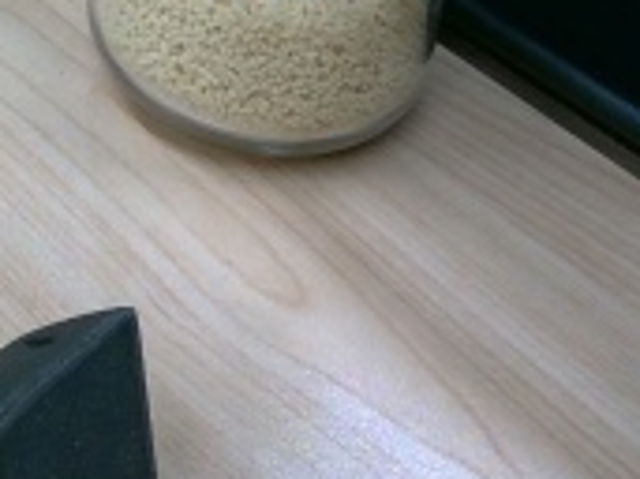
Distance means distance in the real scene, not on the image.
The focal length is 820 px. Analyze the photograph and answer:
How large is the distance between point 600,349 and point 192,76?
86 millimetres

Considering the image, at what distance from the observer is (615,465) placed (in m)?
0.124

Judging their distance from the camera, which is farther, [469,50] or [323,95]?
[469,50]

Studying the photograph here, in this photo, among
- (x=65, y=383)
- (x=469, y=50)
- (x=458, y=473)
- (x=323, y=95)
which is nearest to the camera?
(x=65, y=383)

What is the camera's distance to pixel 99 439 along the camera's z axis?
0.078 m

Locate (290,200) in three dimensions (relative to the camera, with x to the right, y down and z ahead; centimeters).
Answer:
(-0.5, -0.7, 15.4)

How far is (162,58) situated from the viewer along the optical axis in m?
0.148

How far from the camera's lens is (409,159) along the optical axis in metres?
0.167

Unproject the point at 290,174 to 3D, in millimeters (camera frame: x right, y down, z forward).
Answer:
(-5, -12, 159)

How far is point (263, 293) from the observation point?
0.139m

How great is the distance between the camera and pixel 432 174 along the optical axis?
165 mm

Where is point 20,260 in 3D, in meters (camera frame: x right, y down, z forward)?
(-0.046, 0.004, 0.138)

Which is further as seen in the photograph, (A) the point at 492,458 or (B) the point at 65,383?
(A) the point at 492,458

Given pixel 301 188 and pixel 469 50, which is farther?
pixel 469 50

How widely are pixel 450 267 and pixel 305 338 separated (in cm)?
3.2

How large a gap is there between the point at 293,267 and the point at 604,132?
0.271 feet

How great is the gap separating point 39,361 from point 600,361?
0.097m

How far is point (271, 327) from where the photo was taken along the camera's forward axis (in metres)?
0.135

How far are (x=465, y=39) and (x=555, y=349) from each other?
86 mm

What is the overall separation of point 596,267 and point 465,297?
3.0 centimetres

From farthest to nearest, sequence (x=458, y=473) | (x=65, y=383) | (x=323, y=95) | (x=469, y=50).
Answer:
(x=469, y=50) → (x=323, y=95) → (x=458, y=473) → (x=65, y=383)

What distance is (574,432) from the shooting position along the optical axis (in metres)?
0.127

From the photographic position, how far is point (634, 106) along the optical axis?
16.8cm
